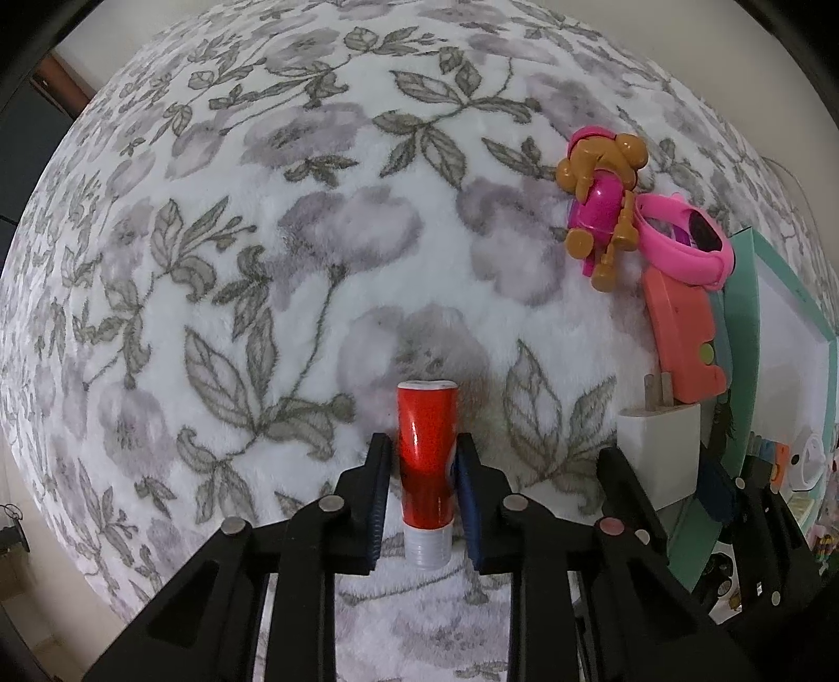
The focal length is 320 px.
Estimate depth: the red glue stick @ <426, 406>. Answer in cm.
About 10.3cm from the camera.

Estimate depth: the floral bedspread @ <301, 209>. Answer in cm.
About 13.3cm from the camera.

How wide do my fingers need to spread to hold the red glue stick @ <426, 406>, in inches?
It measures about 0.7in.

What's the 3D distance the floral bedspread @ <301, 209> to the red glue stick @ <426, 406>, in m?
Close to 0.107m.

